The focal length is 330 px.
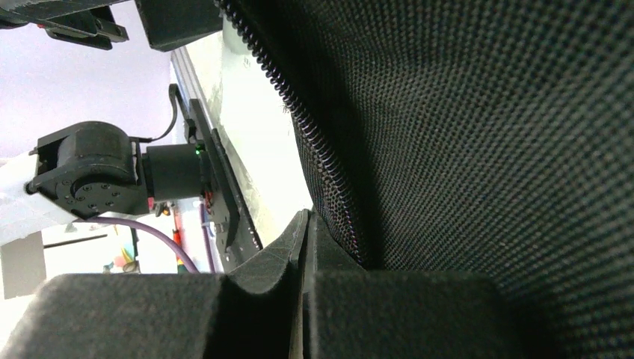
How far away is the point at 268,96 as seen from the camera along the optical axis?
217 millimetres

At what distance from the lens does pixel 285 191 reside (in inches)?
8.33

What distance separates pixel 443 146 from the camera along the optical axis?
0.079 metres

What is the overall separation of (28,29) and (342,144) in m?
0.571

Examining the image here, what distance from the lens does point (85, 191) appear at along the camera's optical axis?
0.961 feet

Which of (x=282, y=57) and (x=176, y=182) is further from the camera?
(x=176, y=182)

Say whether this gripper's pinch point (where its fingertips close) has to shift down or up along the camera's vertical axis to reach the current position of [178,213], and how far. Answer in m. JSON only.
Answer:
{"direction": "down", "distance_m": 0.064}

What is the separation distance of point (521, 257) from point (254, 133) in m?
0.209

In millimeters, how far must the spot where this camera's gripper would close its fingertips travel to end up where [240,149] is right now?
160

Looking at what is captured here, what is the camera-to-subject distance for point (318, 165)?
118 millimetres

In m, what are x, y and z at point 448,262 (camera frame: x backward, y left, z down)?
(-0.091, -0.035, 0.024)

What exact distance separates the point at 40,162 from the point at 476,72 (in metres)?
0.370

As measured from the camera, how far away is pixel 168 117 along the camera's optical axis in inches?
25.48

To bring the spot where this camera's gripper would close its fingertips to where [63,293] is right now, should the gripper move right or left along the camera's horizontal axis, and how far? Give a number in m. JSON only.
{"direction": "left", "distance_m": 0.020}

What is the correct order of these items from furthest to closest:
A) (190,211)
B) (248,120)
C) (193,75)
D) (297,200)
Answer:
(190,211)
(193,75)
(248,120)
(297,200)

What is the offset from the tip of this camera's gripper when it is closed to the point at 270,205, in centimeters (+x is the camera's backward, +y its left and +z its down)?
(-9.2, 3.3, 0.2)

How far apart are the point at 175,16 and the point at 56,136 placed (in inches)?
7.32

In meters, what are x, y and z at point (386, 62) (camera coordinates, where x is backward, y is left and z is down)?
(-0.084, -0.016, -0.030)

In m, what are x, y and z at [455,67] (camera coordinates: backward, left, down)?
(-0.069, -0.029, -0.024)

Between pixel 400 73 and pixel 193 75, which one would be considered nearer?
pixel 400 73

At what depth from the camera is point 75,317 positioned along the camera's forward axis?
30 millimetres

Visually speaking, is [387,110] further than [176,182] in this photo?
No

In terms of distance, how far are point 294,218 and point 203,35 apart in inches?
7.02

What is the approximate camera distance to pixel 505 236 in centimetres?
7.4

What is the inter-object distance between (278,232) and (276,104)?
0.090 metres

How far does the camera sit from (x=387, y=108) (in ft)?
0.297

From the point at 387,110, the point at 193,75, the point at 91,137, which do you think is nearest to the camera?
the point at 387,110
